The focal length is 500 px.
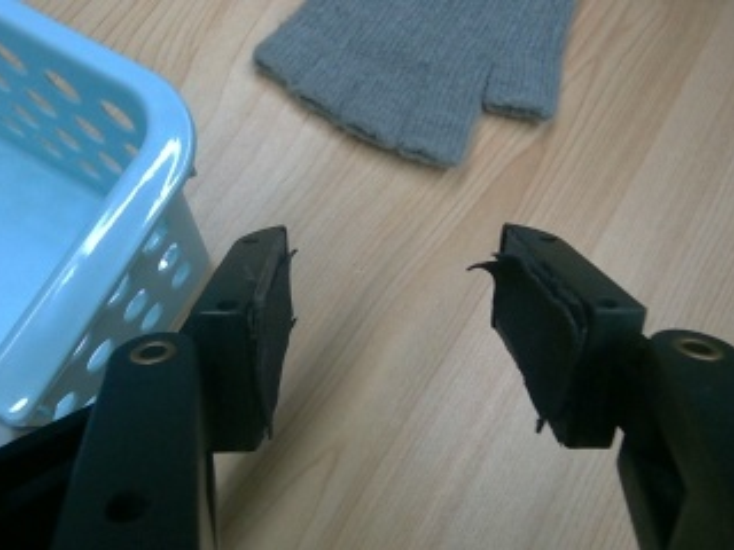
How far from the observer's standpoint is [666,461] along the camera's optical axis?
68 mm

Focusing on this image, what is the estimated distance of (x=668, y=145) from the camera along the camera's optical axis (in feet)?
0.685

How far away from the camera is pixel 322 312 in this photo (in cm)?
17.2

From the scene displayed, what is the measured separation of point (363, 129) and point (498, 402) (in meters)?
0.111

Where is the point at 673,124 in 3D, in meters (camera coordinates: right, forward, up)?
(0.130, 0.212, 0.064)

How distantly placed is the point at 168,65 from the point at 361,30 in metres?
0.080

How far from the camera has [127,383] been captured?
0.067 m

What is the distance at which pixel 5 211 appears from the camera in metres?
0.170

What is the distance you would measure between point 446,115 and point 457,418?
4.48 inches

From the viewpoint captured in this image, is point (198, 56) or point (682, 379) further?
point (198, 56)

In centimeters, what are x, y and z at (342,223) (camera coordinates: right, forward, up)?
(-0.9, 18.3, 1.9)

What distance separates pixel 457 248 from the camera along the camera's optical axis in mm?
185

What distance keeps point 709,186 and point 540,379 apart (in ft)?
0.550

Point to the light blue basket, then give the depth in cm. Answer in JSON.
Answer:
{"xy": [90, 230], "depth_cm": 8.7}

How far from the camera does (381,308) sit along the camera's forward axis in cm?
17.5

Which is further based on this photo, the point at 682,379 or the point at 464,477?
the point at 464,477

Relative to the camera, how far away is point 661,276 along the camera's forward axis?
190mm

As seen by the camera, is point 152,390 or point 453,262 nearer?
point 152,390
